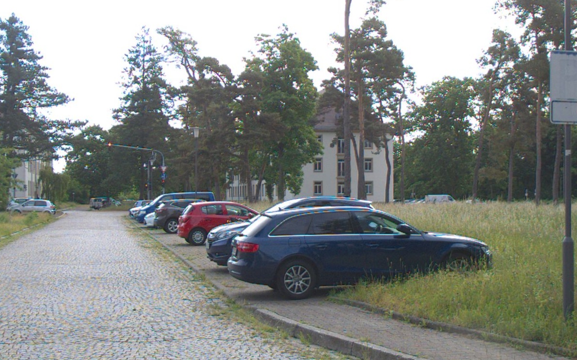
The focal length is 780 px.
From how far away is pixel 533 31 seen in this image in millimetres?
70023

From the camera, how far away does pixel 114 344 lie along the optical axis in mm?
8644

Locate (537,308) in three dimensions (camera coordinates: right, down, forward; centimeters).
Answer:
(280, 138, 880)

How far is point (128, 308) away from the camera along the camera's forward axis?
460 inches

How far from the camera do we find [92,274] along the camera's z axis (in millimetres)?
16577

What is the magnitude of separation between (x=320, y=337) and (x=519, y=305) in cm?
237

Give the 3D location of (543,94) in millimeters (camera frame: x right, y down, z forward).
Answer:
(23839, -7640, 73631)

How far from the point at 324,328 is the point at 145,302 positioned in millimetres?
4058

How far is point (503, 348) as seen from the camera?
810 cm

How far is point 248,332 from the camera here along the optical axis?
9.70 m

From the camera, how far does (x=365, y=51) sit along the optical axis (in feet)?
241

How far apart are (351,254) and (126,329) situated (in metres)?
4.53

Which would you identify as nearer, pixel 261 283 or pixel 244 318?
pixel 244 318

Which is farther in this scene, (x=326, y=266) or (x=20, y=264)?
(x=20, y=264)

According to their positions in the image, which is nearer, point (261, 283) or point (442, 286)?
point (442, 286)

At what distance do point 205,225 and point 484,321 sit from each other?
19.1 metres

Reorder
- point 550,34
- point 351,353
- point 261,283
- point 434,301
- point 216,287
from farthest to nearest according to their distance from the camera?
point 550,34
point 216,287
point 261,283
point 434,301
point 351,353

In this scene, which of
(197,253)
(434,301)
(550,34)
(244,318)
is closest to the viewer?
(434,301)

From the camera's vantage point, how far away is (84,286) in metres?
14.4

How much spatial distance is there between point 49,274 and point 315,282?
682cm

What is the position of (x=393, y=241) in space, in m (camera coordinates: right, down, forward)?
(1.74, 0.98, 12.99)

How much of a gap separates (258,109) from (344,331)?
61.7 metres

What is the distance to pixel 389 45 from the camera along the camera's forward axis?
249 feet
